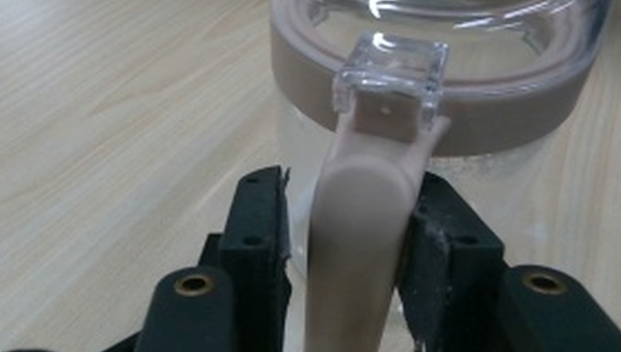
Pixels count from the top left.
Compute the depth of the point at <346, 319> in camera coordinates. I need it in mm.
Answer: I'd say 85 millimeters.
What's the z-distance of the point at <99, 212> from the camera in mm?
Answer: Close to 197 millimeters.
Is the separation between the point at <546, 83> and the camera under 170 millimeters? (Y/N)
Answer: Y
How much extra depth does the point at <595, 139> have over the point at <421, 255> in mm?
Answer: I'd say 151 millimeters.
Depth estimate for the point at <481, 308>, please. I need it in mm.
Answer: I'd estimate 75 millimeters.
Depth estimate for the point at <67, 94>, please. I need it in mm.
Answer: Around 254 millimeters.
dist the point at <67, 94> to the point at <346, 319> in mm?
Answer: Approximately 227 millimeters.
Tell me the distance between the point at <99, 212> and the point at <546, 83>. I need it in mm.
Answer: Somewhere around 171 millimeters.
